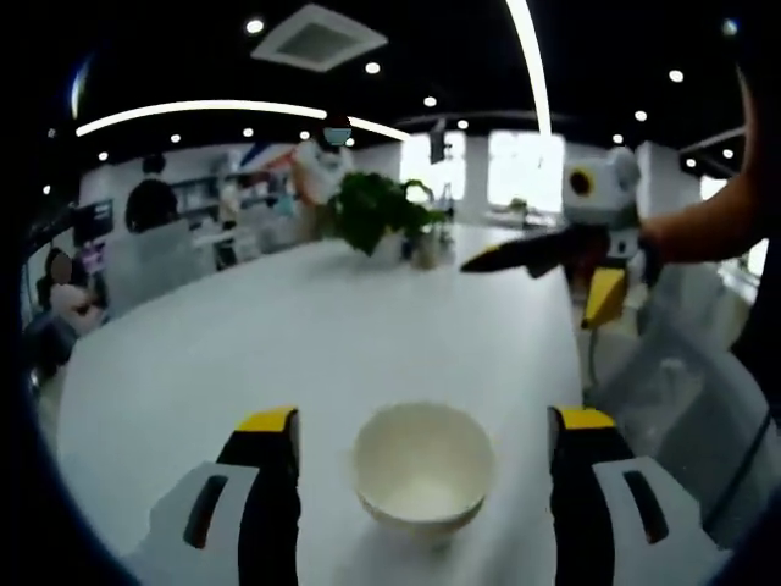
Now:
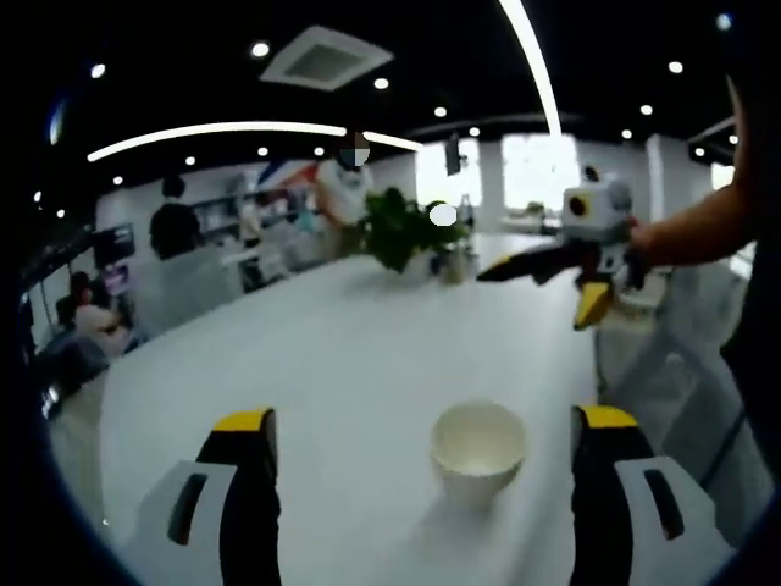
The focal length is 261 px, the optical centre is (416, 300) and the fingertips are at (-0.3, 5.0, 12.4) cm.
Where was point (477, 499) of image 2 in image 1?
[423, 539]
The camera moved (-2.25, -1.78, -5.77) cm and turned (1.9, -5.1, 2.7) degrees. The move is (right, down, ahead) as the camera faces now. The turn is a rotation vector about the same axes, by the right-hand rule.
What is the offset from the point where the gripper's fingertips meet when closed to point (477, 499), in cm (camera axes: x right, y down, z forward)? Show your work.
Same point in image 1: (423, 539)
Lens distortion: too large to triangulate
Depth by eye ~ 16.0 cm
Right of the camera ~ 4.9 cm
Down from the camera ~ 16.0 cm
From the fingertips = (right, down, depth) - fingertips = (4.9, 16.0, 16.0) - (-0.3, 5.0, 12.4) = (5.2, 11.0, 3.6) cm
Would closing now pinch that exact spot? no
